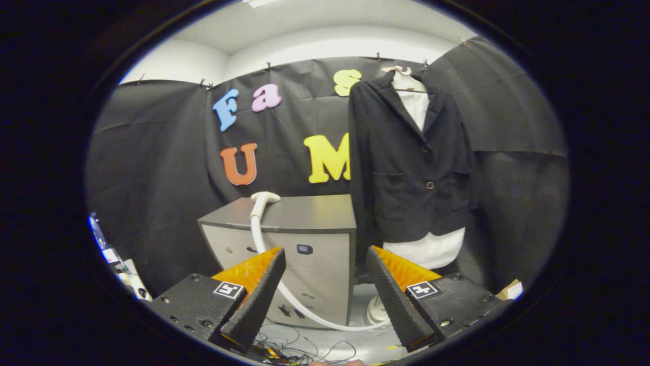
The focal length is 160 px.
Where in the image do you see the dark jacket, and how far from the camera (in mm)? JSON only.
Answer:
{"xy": [412, 163], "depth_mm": 434}

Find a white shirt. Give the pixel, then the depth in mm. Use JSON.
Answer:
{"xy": [431, 249], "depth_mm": 441}

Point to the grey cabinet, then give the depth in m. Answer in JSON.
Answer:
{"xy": [305, 213], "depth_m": 0.502}

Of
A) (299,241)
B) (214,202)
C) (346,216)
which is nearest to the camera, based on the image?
(299,241)

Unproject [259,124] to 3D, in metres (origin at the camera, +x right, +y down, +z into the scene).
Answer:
(-0.446, -0.452, 0.908)

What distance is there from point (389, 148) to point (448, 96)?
407 mm

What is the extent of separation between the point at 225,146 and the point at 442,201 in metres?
1.267

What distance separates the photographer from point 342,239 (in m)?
0.401

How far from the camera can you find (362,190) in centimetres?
51.0

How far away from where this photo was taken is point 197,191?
0.876 meters

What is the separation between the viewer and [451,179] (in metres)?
0.424

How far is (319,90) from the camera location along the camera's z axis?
0.844 m

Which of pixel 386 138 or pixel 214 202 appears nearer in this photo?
pixel 386 138

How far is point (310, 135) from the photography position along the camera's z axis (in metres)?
0.910

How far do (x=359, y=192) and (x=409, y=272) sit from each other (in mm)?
434

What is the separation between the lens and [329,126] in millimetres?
895

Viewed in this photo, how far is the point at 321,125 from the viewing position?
0.894 metres

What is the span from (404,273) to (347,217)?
36.1 cm

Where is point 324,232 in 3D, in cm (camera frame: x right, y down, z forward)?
(-1.3, 13.3, 39.4)

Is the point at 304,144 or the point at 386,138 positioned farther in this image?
the point at 304,144
